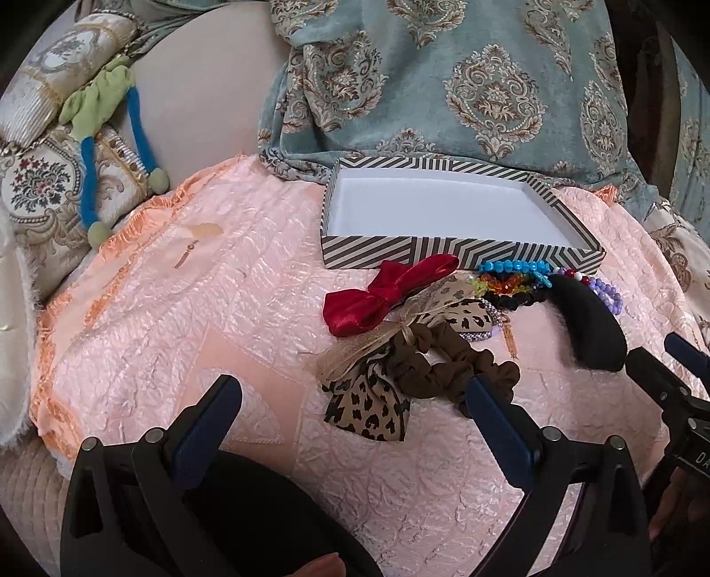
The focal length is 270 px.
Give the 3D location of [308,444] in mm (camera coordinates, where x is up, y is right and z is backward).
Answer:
(-87, -28, -144)

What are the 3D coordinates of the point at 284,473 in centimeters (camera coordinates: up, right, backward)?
(-10.4, -4.2, -13.4)

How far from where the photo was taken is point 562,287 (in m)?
0.194

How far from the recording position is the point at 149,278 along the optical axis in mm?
258

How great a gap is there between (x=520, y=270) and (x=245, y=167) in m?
0.511

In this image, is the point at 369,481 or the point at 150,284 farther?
the point at 150,284

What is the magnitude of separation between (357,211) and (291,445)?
0.270 m

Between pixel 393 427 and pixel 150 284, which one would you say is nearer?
pixel 393 427

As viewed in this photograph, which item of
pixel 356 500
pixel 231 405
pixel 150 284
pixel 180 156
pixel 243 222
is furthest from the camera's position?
pixel 180 156

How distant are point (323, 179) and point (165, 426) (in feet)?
1.288

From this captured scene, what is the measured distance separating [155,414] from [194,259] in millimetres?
202

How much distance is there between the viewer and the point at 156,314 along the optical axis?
0.636 feet

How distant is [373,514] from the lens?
0.116 meters

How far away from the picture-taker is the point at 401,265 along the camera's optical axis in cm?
22.9

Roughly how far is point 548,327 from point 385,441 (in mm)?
164

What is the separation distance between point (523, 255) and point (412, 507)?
0.230 meters

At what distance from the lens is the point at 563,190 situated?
374 millimetres

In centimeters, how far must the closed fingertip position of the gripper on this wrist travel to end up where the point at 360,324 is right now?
4.7

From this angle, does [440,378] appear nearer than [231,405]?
No

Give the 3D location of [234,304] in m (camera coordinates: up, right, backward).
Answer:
(-0.006, -0.097, -0.206)

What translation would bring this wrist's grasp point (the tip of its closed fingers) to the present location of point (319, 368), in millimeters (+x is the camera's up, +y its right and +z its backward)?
(-12, -23, -46)

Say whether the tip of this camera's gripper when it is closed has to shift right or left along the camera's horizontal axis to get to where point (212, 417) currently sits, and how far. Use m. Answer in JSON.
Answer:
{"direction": "left", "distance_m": 0.049}

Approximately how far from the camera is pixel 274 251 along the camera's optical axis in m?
0.262

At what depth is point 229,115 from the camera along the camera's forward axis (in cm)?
47.4

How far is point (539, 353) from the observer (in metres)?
0.172

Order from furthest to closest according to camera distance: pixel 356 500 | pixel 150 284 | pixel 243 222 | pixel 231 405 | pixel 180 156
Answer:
pixel 180 156 → pixel 243 222 → pixel 150 284 → pixel 356 500 → pixel 231 405

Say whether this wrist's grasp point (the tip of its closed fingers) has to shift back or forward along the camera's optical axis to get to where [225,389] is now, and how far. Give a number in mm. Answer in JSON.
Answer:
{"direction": "back", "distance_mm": 39}
